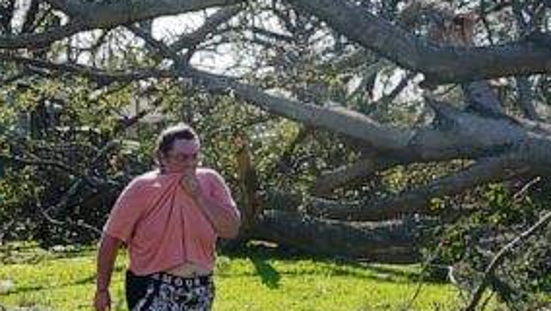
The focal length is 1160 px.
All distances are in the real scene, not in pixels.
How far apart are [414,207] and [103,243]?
6.10 metres

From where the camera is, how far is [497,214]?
7424 mm

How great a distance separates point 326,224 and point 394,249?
1.25 m

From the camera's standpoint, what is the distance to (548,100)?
2503cm

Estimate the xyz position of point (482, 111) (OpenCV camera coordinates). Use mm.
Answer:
(1672, -352, 9699)

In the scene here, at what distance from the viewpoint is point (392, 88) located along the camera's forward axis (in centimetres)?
1644

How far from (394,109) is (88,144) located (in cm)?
413

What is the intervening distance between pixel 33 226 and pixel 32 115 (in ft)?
9.54

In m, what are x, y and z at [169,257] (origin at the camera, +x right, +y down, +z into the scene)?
(-0.46, 0.45, 5.10)

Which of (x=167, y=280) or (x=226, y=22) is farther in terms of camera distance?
(x=226, y=22)

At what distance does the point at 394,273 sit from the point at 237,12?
337 centimetres

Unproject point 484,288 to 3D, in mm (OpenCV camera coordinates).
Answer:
(1052, 675, 6002)

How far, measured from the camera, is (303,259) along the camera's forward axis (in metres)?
14.3

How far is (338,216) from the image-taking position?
12603 mm

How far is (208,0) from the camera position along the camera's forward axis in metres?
7.88

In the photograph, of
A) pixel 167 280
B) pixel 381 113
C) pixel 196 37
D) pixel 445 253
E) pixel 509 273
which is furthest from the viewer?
pixel 381 113

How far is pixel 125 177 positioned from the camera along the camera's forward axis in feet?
48.6

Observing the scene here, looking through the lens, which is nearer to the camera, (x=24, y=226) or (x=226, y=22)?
(x=226, y=22)

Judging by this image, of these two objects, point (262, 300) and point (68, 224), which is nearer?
point (262, 300)

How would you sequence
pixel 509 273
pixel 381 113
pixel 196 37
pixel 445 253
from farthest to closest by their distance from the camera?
1. pixel 381 113
2. pixel 196 37
3. pixel 445 253
4. pixel 509 273

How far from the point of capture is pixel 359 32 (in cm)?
762

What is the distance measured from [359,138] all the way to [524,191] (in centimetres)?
214

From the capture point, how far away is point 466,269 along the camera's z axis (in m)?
6.40
